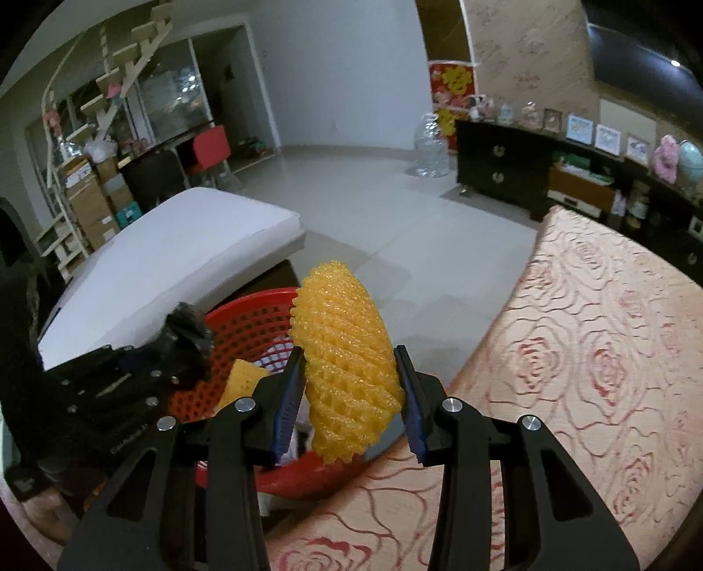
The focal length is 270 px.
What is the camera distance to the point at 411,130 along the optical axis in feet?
5.90

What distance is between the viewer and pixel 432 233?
1.14 meters

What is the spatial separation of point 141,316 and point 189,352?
0.33m

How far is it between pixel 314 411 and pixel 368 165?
7.152ft

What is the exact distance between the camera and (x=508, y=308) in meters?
0.27

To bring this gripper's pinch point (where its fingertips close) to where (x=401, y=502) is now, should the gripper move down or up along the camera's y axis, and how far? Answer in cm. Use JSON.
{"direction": "down", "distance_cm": 12.5}

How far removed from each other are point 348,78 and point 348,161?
80.4 centimetres

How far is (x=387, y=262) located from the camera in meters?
1.05

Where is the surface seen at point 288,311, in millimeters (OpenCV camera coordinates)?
(-66, 24, 290)

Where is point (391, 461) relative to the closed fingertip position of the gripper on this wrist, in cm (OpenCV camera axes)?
(3.2, 10.1, 5.4)

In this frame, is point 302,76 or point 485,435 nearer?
point 485,435

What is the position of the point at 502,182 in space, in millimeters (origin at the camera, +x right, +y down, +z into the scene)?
(757, -531, 1110)

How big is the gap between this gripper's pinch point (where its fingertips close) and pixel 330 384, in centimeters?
3.4

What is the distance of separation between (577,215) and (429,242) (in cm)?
71.4

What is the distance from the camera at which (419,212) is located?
129.8 cm

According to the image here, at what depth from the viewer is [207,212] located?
0.61 metres

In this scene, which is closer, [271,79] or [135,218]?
[135,218]

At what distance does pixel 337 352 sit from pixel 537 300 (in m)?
0.29

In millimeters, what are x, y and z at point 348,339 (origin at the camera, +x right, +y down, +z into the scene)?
(-1, 19, 103)

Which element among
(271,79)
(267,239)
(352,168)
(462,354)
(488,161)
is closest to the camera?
(267,239)

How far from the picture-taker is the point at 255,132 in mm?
3410

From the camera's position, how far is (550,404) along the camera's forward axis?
0.595ft

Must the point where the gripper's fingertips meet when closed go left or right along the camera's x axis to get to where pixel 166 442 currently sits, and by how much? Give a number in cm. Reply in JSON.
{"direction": "left", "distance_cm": 5.2}

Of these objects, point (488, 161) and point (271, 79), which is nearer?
point (488, 161)

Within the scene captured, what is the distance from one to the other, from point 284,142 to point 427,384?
147.82 inches

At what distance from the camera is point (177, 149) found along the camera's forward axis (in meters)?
1.77

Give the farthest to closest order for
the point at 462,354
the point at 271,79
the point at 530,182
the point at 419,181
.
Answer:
the point at 271,79, the point at 419,181, the point at 530,182, the point at 462,354
